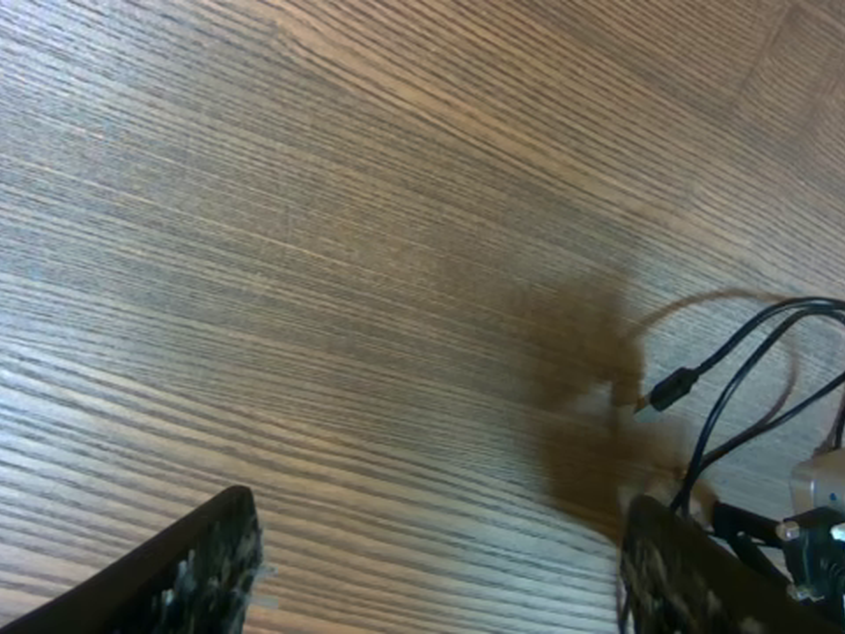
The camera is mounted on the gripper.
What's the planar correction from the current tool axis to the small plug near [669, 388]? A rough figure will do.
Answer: It's 4 inches to the right and 3 inches down.
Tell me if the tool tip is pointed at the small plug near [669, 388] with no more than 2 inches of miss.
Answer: nope
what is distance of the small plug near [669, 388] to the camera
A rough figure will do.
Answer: Estimated at 10 inches.
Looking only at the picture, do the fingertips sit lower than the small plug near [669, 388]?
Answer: Yep.
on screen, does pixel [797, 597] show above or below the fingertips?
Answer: Pixel [797, 597] appears below the fingertips in the image.
